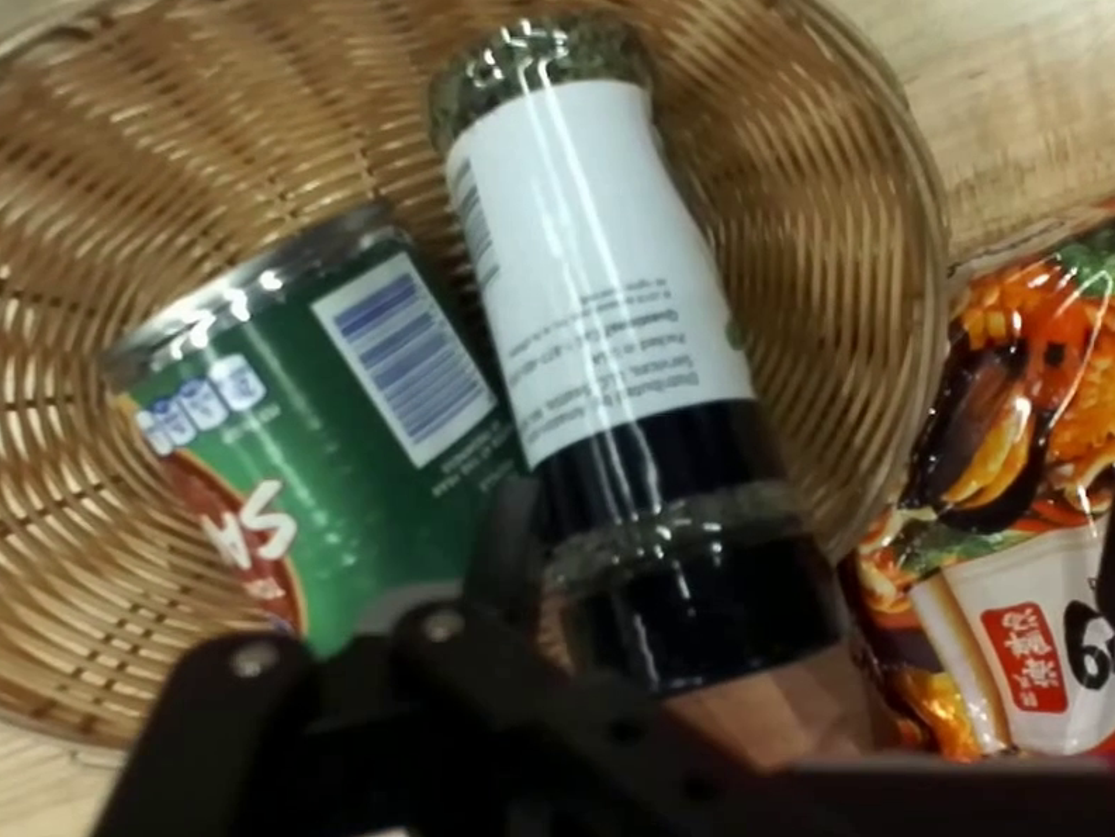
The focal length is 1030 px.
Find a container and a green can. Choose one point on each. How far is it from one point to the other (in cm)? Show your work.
Container: pixel (686, 573), depth ≈ 16.6 cm
Green can: pixel (305, 394), depth ≈ 18.0 cm
Offset in the image plane ≈ 7.2 cm
Depth offset = 18.0 − 16.6 = 1.4 cm
Total distance = √(offset in the image plane² + depth offset²) = √(7.2² + 1.4²) = 7.3 cm
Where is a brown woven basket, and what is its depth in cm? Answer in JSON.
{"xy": [193, 113], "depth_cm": 20.9}
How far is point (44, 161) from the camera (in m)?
0.199
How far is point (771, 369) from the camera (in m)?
0.233
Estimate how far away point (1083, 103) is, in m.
0.248
